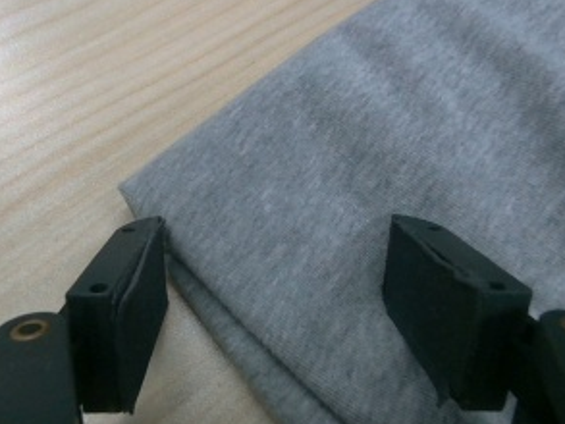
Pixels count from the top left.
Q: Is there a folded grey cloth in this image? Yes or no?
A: yes
